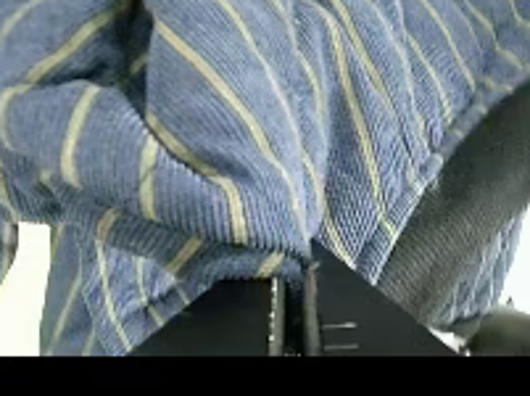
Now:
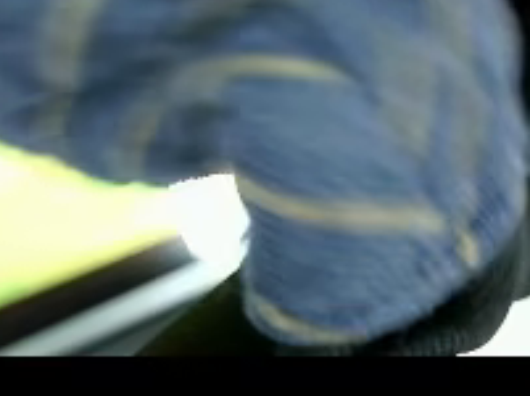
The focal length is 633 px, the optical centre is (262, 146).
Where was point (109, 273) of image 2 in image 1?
out of view
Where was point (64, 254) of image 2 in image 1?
out of view
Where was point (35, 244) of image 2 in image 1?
out of view
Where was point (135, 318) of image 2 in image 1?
out of view
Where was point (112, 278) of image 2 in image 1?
out of view
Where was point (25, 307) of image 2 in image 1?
out of view
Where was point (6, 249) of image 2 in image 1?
out of view
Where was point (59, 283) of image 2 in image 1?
out of view
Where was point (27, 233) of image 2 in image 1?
out of view
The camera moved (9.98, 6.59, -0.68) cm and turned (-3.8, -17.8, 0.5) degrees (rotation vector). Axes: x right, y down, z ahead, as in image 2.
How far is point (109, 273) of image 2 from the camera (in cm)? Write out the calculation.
Match in image 1: out of view, so can't triangulate
Estimated depth: about 41.2 cm
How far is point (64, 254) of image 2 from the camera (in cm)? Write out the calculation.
Match in image 1: out of view, so can't triangulate
Estimated depth: about 39.7 cm
